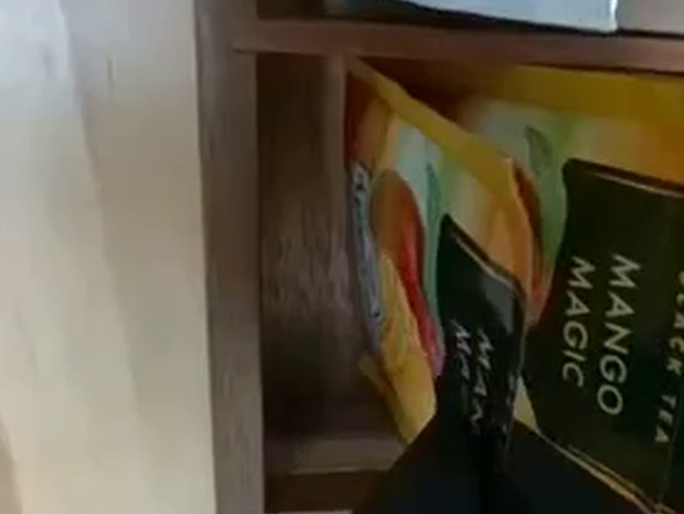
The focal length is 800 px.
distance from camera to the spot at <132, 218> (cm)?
16.5 cm

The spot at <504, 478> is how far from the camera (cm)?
8.5 cm

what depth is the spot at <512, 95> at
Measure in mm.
115 mm

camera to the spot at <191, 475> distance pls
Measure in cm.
18.3 cm

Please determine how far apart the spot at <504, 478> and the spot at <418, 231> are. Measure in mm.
40 mm

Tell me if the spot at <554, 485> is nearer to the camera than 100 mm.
yes

